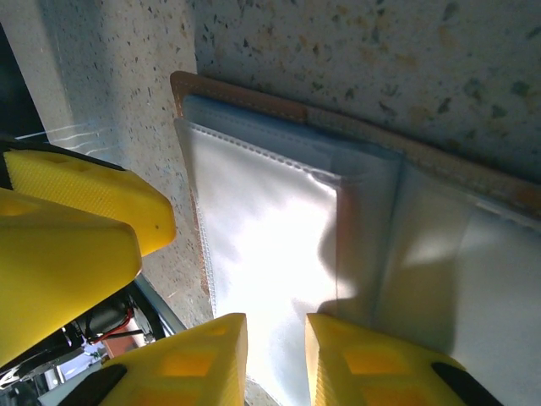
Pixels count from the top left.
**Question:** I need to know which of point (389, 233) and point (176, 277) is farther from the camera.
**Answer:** Point (176, 277).

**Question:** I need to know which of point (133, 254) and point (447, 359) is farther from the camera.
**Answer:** Point (133, 254).

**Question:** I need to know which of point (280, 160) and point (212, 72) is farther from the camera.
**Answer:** Point (212, 72).

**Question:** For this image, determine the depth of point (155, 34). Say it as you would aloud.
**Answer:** One hundred twenty-one millimetres.

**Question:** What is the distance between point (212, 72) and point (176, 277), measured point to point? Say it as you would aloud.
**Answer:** One hundred sixty-four millimetres.

